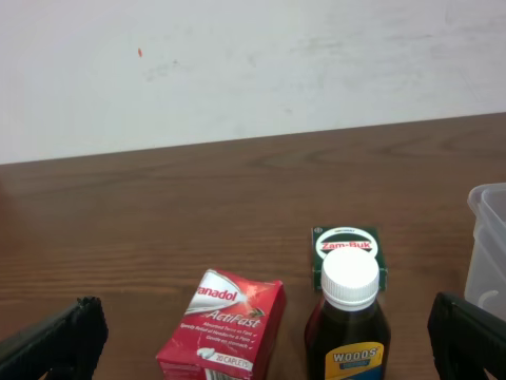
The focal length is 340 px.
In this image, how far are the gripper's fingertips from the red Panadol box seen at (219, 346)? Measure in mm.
161 mm
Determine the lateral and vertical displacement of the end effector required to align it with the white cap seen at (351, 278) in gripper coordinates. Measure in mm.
48 mm right and 46 mm down
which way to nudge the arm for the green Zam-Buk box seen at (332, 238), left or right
Right
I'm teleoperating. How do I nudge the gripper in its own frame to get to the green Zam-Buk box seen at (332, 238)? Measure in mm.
71 mm right, 113 mm down and 205 mm forward
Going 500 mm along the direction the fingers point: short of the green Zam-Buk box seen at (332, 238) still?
No
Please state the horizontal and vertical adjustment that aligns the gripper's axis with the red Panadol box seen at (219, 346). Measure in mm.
26 mm left and 128 mm down
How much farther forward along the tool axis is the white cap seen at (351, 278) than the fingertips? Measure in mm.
68 mm
